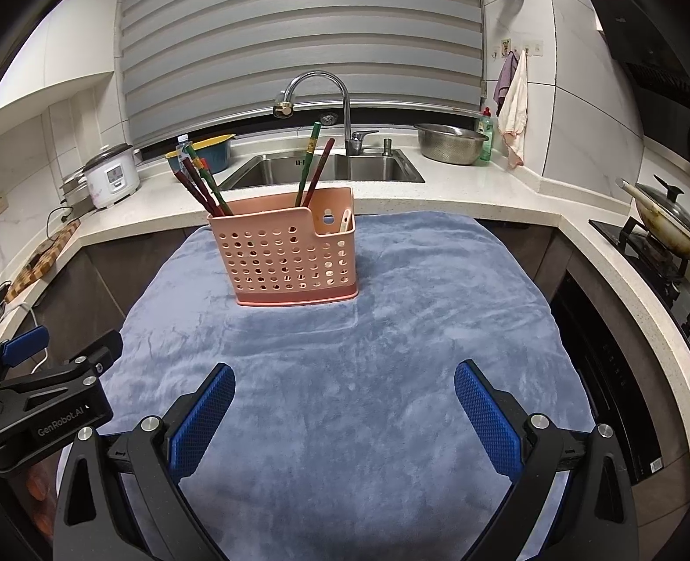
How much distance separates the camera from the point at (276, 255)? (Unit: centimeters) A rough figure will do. ~34 centimeters
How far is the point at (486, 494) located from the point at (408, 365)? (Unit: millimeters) ~169 millimeters
